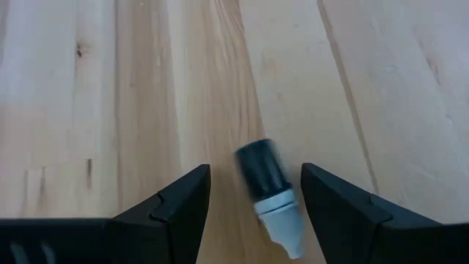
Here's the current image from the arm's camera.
Input: How far does the small dark vial at (267,184) sit to either side of the jaws (inches)?
Output: 0.1 to the right
Input: depth of the small dark vial at (267,184)
Report lengths in inches. Just the number.
Output: 3.8
